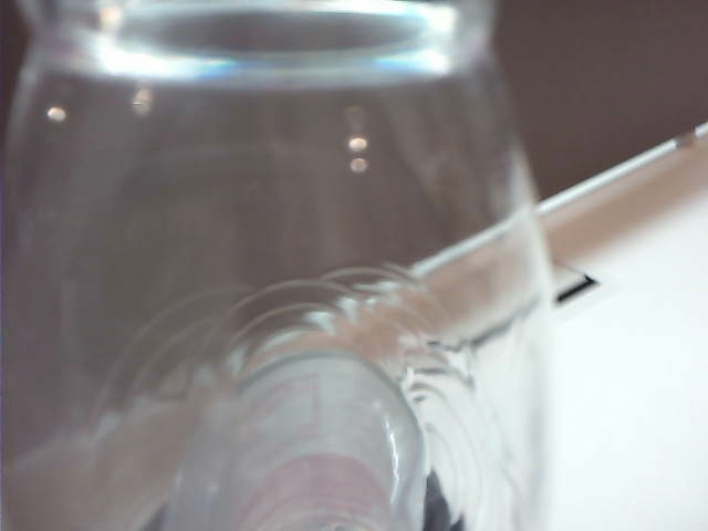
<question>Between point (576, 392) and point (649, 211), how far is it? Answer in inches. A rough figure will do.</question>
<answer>11 inches</answer>
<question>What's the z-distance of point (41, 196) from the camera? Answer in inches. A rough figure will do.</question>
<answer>19 inches</answer>
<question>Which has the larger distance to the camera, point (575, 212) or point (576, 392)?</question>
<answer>point (575, 212)</answer>
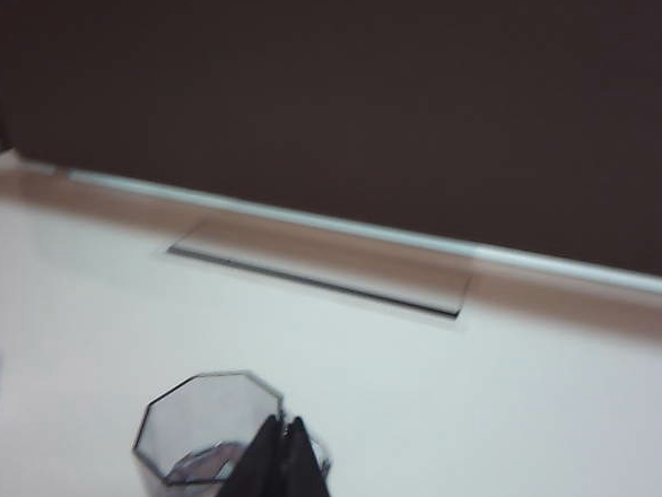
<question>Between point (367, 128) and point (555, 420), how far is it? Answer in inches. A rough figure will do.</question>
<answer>15 inches</answer>
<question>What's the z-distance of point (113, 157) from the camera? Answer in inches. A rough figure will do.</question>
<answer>31 inches</answer>
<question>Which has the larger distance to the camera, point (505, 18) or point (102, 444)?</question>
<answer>point (505, 18)</answer>
